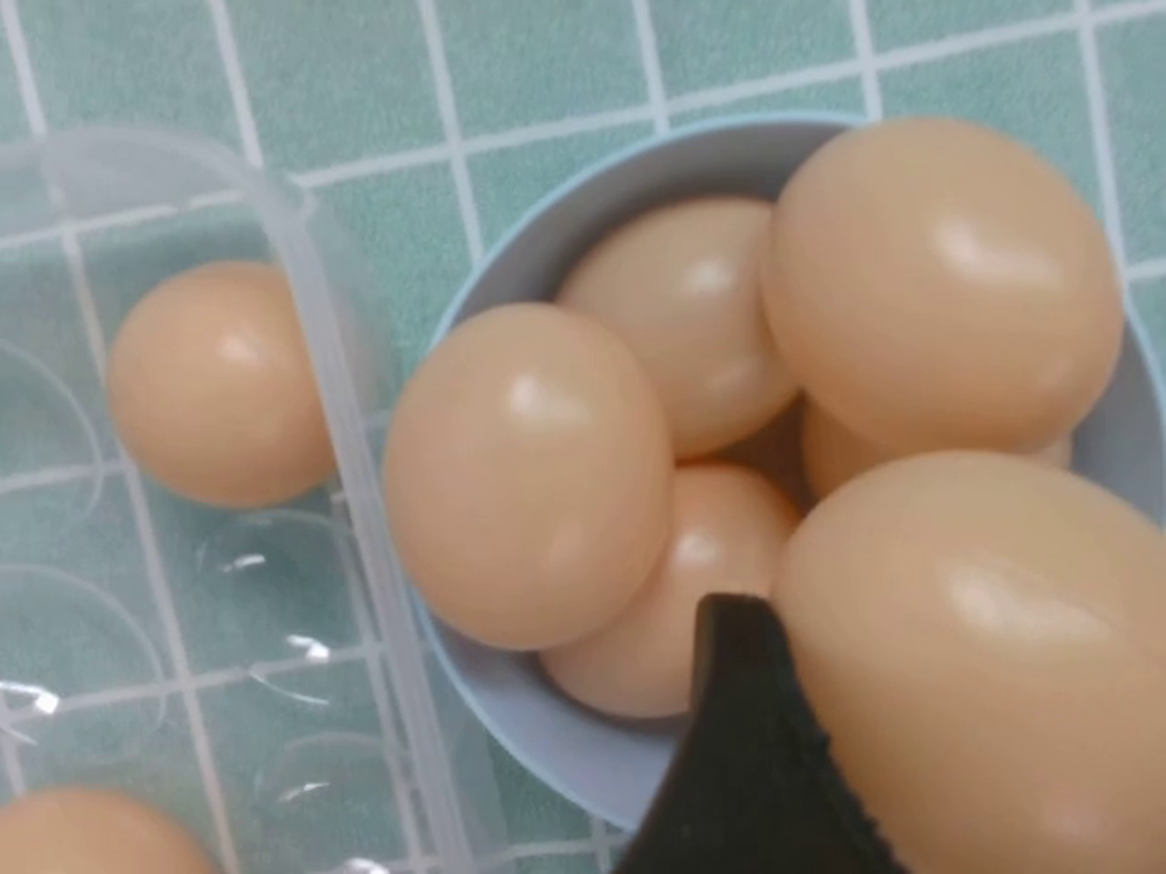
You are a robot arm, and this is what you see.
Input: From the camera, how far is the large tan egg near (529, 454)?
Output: Around 15.4 cm.
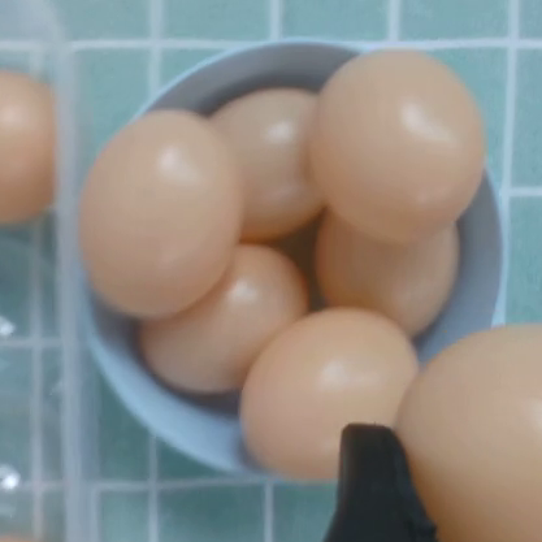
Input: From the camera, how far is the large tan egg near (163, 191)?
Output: Around 19.6 cm.
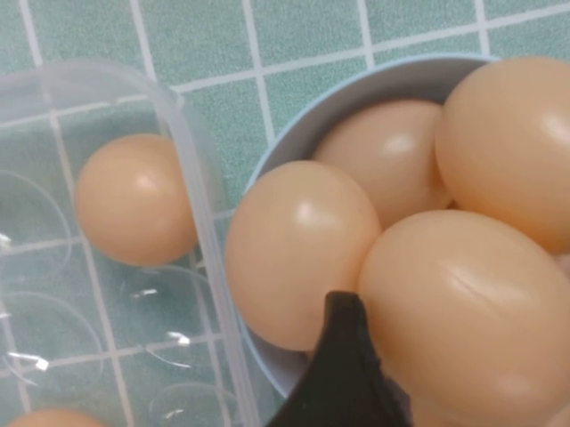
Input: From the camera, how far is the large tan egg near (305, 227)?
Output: Around 13.9 cm.
